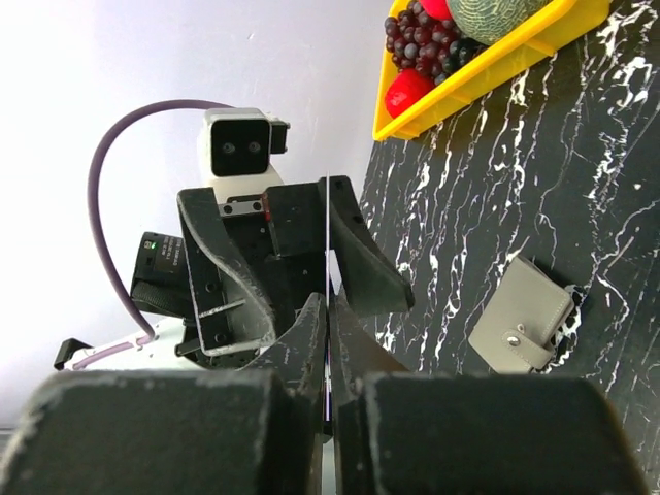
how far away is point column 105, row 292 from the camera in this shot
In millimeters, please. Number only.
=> 780
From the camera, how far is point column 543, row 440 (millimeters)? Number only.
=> 31
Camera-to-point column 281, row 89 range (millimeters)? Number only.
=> 785
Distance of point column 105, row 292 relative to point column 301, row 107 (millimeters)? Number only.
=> 527
